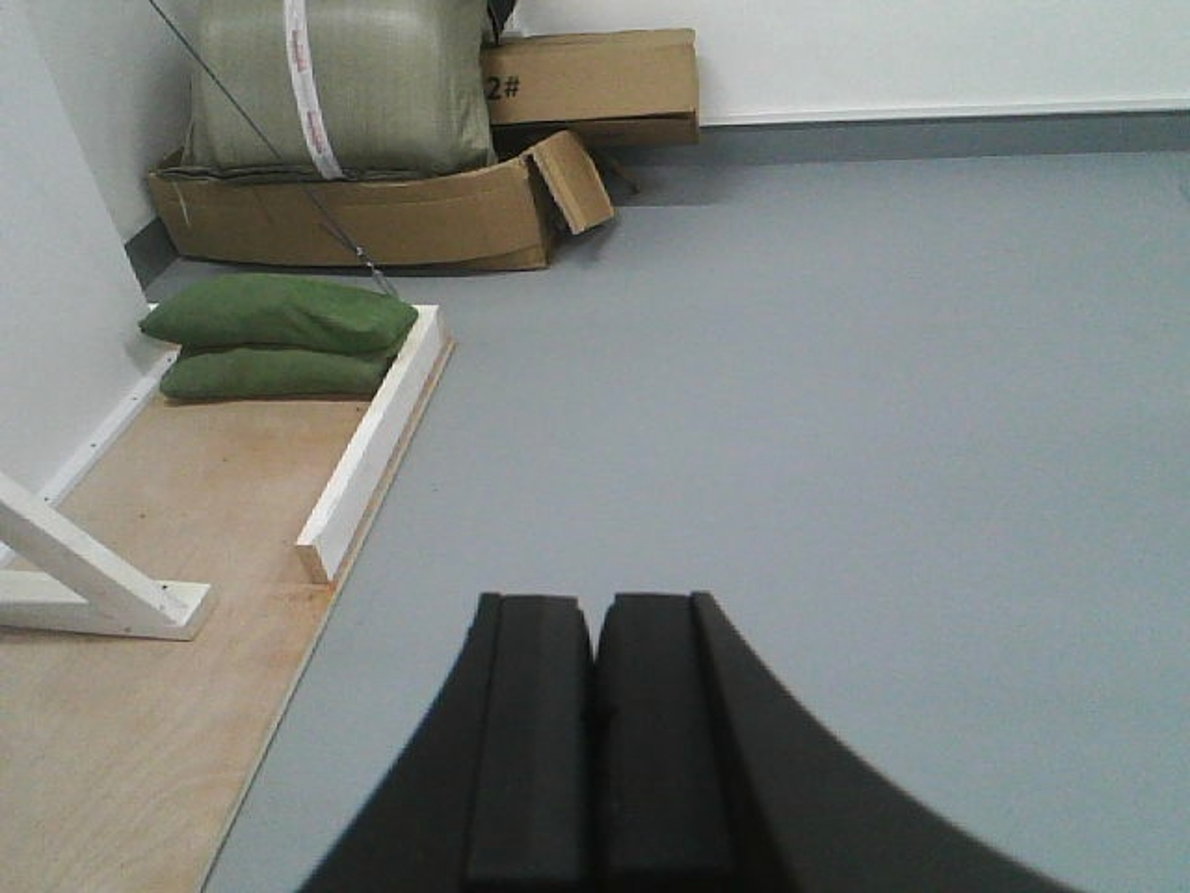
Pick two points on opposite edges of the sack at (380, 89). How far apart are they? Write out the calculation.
Real size: about 59.1 cm
Opposite edges: (192, 89), (482, 89)
Size in the image = 482 - 192 = 290 px
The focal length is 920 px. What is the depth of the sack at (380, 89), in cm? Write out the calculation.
Depth = focal length * real size / size in the image = 920 * 59.1 / 290 = 187.5 cm
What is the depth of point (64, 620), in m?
1.311
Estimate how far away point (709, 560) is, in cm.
134.2
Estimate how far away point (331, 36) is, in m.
1.857
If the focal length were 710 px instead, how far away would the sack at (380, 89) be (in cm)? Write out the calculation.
Depth = focal length * real size / size in the image = 710 * 59.1 / 290 = 144.7 cm
